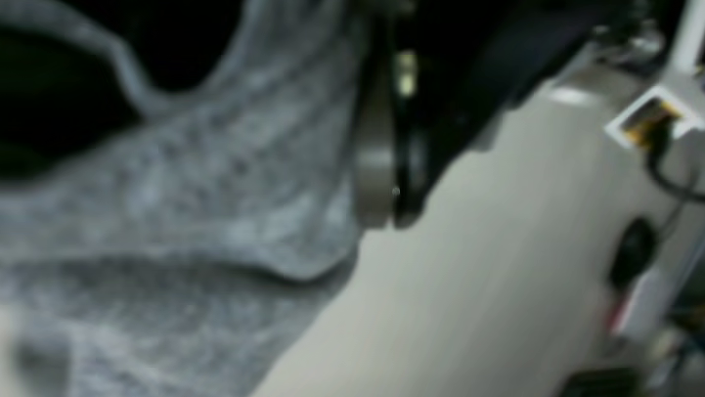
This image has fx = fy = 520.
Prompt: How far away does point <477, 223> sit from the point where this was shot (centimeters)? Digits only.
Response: 39.4

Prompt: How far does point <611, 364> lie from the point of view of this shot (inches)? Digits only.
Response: 33.3

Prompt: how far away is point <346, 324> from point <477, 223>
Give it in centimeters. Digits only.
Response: 12.9

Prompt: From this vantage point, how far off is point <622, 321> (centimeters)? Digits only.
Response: 74.1

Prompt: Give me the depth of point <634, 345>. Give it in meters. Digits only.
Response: 0.895

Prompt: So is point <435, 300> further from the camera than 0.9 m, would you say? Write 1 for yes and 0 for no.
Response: 0

